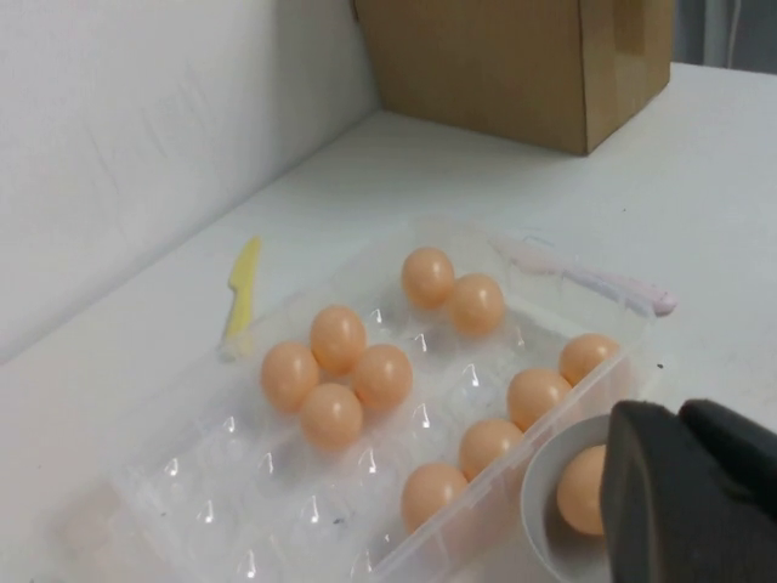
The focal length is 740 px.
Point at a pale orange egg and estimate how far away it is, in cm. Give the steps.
Location: (289, 367)
Edges: (268, 400), (307, 348)
Span in the image = √((307 - 268)² + (400 - 348)²) = 65 px
True span ≈ 4.6 cm
Distance from the camera = focal length · true span / span in the image = 740 · 4.6 / 65 = 52.4 cm
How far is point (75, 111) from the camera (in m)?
0.672
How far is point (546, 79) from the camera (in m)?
0.669
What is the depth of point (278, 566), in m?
0.435
